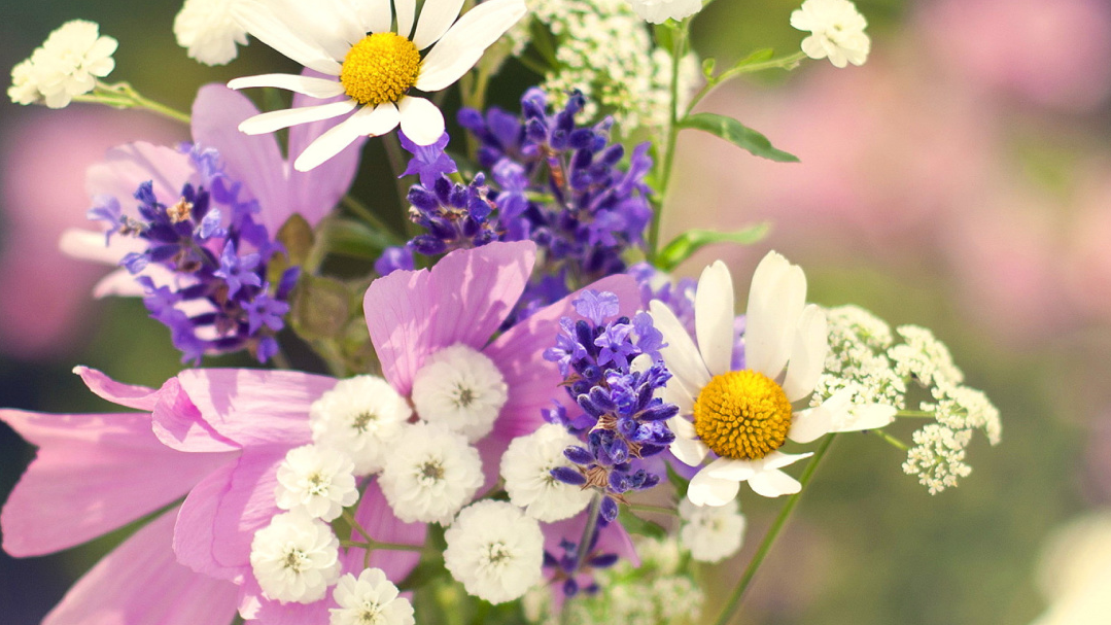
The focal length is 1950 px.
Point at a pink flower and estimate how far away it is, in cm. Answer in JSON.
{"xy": [235, 163], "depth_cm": 29.8}
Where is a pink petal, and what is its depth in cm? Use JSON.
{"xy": [90, 477], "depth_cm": 29.7}
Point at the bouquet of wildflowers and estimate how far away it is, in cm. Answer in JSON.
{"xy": [462, 315], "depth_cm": 27.8}
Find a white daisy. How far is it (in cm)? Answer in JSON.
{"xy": [370, 40], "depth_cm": 27.9}
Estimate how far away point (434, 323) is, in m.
0.277
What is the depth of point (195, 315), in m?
0.282
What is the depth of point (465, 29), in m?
0.271
